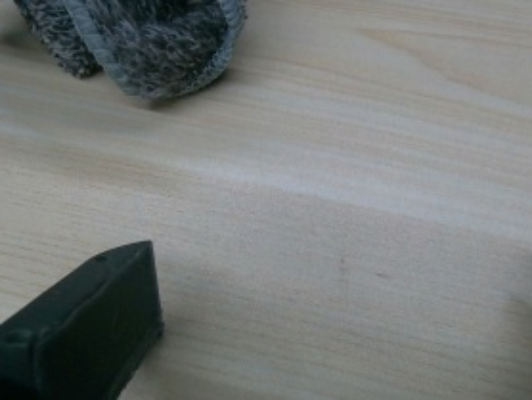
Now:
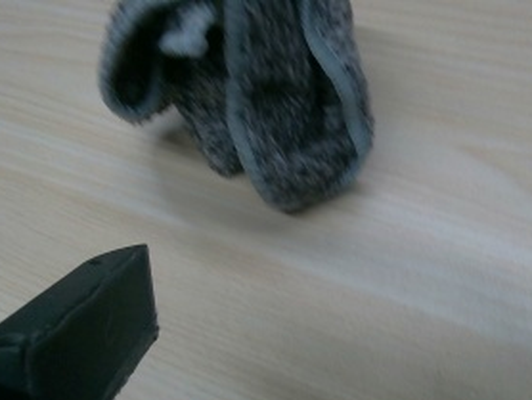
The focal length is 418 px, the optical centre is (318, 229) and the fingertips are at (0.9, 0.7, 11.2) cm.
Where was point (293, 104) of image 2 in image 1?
out of view
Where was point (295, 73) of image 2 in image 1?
out of view
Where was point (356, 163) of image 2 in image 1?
[229, 38]
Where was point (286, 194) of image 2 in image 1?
[143, 75]
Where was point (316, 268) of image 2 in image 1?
[196, 166]
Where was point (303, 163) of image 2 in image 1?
[159, 32]
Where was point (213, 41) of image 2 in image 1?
out of view
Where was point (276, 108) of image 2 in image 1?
out of view
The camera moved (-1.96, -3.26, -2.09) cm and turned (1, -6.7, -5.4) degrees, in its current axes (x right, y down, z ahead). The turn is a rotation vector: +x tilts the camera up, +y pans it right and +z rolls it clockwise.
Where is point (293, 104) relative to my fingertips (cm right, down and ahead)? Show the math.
In image 1: out of view, so can't triangulate
Estimated depth ≈ 13.2 cm
Right of the camera = (x − centre x) × depth ÷ focal length = (293 − 318) × 13.2 ÷ 418 = -0.8 cm
Down from the camera = (y − centre y) × depth ÷ focal length = (104 − 229) × 13.2 ÷ 418 = -3.9 cm
Offset = (right, down, depth) − fingertips = (-0.8, -3.9, 13.2) − (0.9, 0.7, 11.2) = (-1.7, -4.6, 2.0) cm
Between the fingers? no
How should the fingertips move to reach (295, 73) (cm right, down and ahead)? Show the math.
In image 1: out of view, so can't triangulate
Estimated depth ≈ 12.6 cm
Right of the camera = (x − centre x) × depth ÷ focal length = (295 − 318) × 12.6 ÷ 418 = -0.7 cm
Down from the camera = (y − centre y) × depth ÷ focal length = (73 − 229) × 12.6 ÷ 418 = -4.7 cm
Offset = (right, down, depth) − fingertips = (-0.7, -4.7, 12.6) − (0.9, 0.7, 11.2) = (-1.6, -5.4, 1.4) cm
Between the fingers? no
